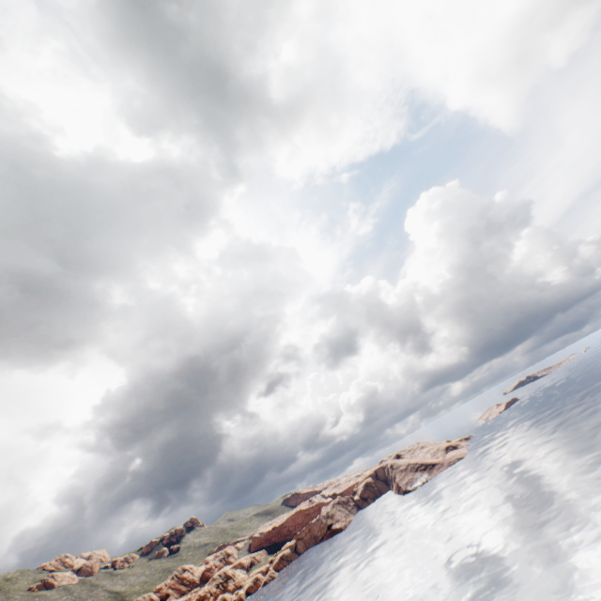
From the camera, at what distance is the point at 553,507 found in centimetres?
4781

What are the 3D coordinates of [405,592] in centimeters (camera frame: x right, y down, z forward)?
(1688, 4700, 4844)

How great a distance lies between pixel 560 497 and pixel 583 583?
2310 centimetres

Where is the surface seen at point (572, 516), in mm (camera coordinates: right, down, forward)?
(38760, 30861, 42844)

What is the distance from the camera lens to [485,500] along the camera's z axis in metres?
64.8

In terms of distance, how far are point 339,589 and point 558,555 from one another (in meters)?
46.4

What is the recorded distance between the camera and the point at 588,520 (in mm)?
40156

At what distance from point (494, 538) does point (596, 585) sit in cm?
2134

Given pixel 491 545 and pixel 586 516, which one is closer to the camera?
pixel 586 516

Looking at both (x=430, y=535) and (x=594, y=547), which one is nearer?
(x=594, y=547)

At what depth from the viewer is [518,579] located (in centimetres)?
3691

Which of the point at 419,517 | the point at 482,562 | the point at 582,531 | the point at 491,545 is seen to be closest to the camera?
the point at 582,531

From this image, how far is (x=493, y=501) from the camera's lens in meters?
62.2

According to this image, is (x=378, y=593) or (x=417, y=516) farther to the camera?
(x=417, y=516)

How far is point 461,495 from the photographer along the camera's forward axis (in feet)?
252

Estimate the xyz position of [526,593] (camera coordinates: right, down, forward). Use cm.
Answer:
(2576, 3337, 3428)

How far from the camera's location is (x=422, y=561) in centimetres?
5519

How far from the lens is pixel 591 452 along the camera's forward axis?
58969mm

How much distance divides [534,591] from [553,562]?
16.9 feet

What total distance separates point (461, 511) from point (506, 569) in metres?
30.3

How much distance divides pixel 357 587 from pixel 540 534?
37.0 m

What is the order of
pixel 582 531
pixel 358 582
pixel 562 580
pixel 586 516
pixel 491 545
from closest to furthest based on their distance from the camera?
pixel 562 580 → pixel 582 531 → pixel 586 516 → pixel 491 545 → pixel 358 582

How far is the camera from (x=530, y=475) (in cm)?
6450
